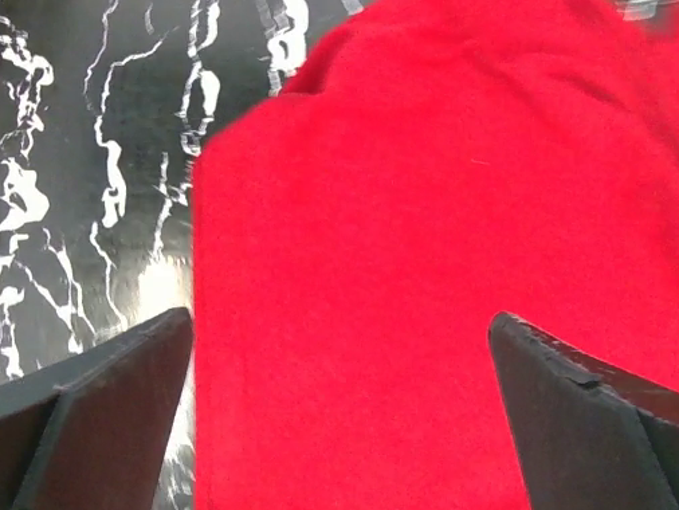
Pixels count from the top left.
what is distance of the spot at pixel (x=62, y=211) to the camera
Measure in cm. Answer: 32.3 cm.
If I'm looking through this camera, how far away is the spot at pixel (x=387, y=340)? Measure in cm. Answer: 34.5 cm.
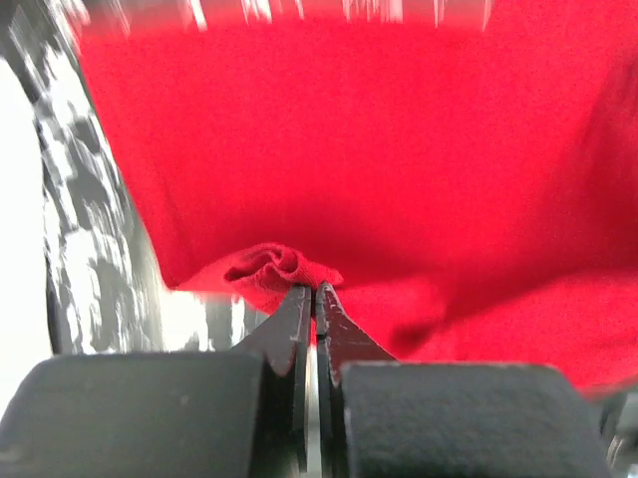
what is distance of the spot at pixel (x=133, y=76) to the camera
Measure in cm. Answer: 34.4 cm.
If I'm looking through this camera, how far away is the spot at pixel (x=321, y=195)? Measure in cm. Answer: 38.0 cm.
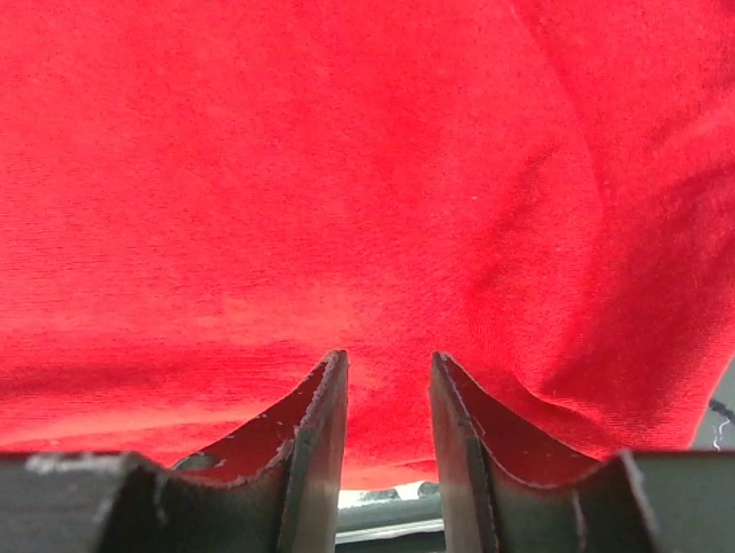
what is distance of the spot at pixel (x=674, y=274) to the camera
Measure in cm. Answer: 16.0 cm.
If I'm looking through this camera, how far away is the spot at pixel (x=504, y=307)? Measure in cm. Answer: 17.7 cm.
